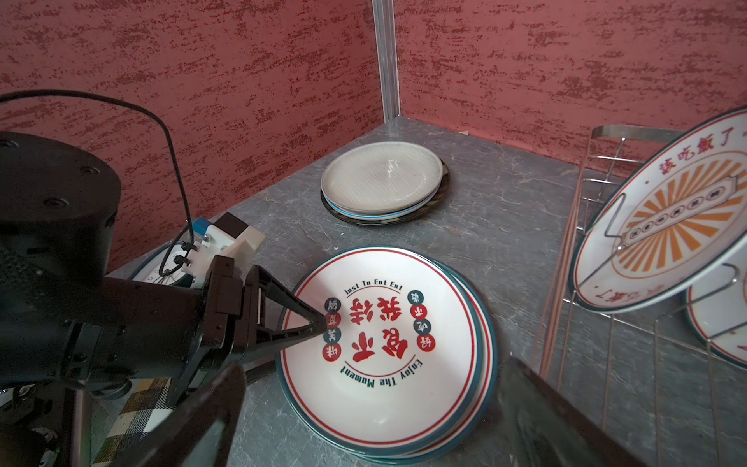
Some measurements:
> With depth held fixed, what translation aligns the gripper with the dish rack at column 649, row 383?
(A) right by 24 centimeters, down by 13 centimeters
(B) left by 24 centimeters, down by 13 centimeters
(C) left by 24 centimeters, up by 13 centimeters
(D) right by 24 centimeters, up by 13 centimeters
A
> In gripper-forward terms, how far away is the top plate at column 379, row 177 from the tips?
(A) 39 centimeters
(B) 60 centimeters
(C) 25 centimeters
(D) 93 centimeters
A
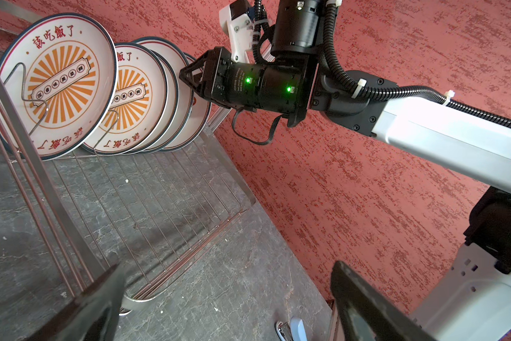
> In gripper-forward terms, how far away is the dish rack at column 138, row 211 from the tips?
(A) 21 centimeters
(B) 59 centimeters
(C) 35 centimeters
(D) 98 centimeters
A
